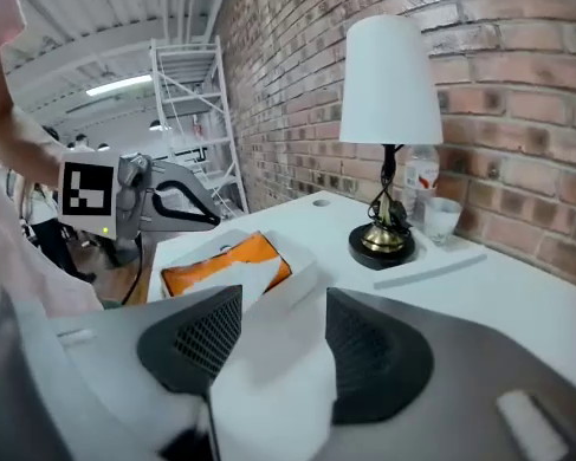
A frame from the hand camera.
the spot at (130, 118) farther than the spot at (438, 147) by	2367 millimeters
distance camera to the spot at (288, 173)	885 millimeters
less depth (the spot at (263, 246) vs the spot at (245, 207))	The spot at (263, 246)
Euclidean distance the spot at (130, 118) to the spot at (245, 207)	3761 millimeters
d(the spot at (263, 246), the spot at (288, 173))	712 millimeters
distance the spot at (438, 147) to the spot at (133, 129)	4926 millimeters
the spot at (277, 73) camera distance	627 millimeters
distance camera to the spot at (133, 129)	2795 millimeters
